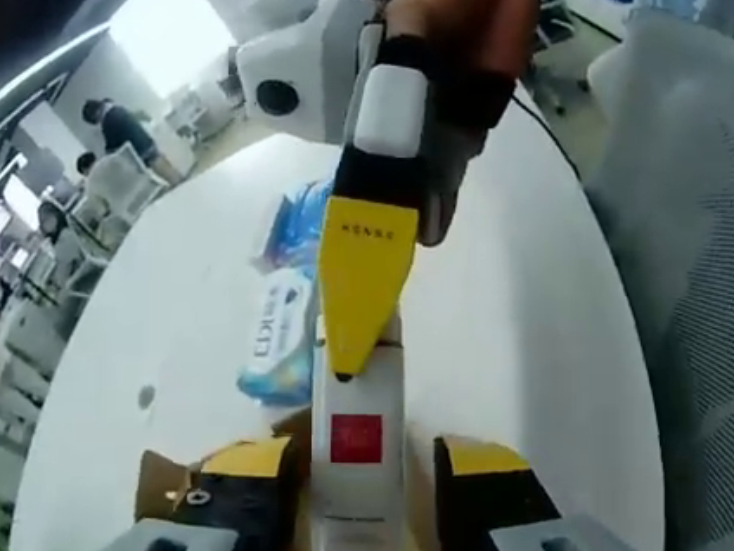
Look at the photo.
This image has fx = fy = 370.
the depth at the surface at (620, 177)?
The surface at (620, 177) sits 11.7 in from the camera.

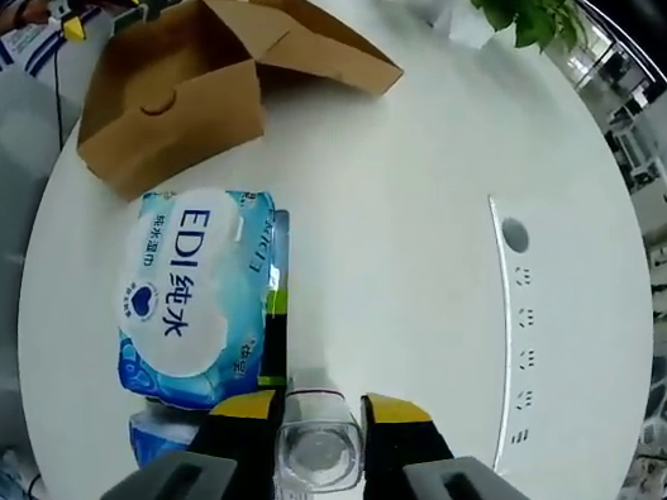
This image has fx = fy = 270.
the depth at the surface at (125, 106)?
The surface at (125, 106) sits 9.4 in from the camera.

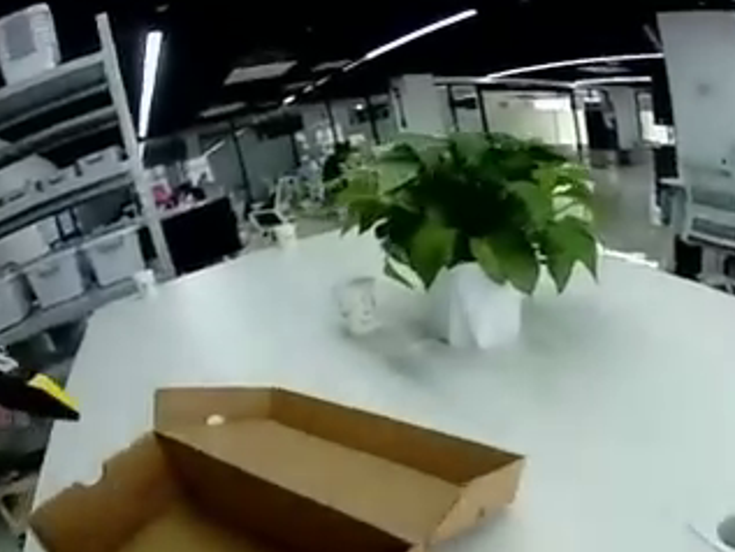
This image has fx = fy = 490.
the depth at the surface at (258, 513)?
The surface at (258, 513) sits 13.3 in from the camera.

